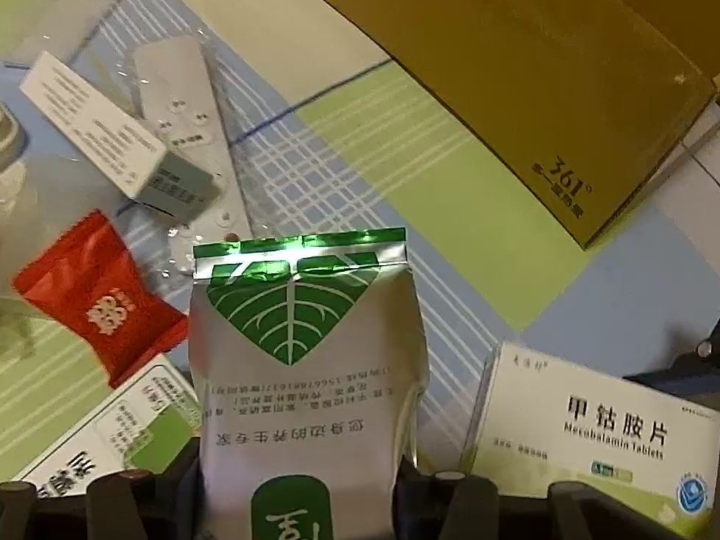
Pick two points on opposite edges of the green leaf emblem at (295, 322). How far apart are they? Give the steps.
Real span ≈ 1.9 cm
Edge pixels: (291, 270), (299, 360)
Apparent span = sqrt((299 - 291)^2 + (360 - 270)^2) = 90 px
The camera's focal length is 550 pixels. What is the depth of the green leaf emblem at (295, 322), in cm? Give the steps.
Depth = focal length * real span / apparent span = 550 * 1.9 / 90 = 11.6 cm
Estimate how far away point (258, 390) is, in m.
0.12
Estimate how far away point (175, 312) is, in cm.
24.2
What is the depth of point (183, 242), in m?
0.26
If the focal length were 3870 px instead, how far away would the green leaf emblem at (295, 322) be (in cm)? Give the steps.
Depth = focal length * real span / apparent span = 3870 * 1.9 / 90 = 81.7 cm
